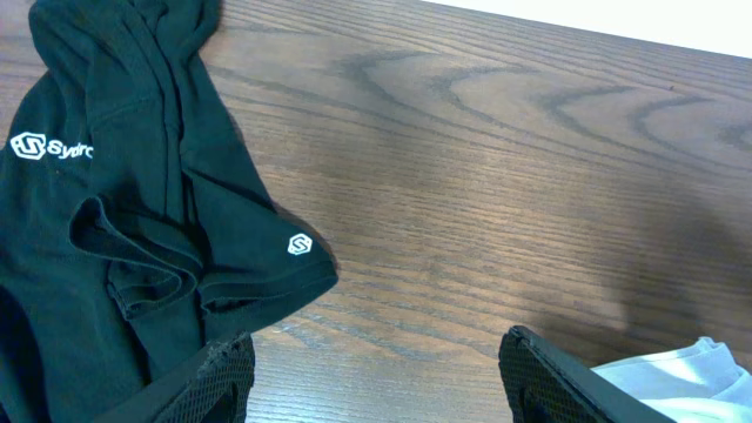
fingers -> the cloth seen at <687, 381>: lateral, vertical, depth? I need it in inches. Answer in a sentence.
=> The fingertips need to go 9.0 inches right, 6.4 inches down and 4.9 inches forward.
Is the small white logo seen at <29, 146> or the black garment seen at <155, 260> nearer my end effector? Answer in a sentence.
=> My pick is the black garment.
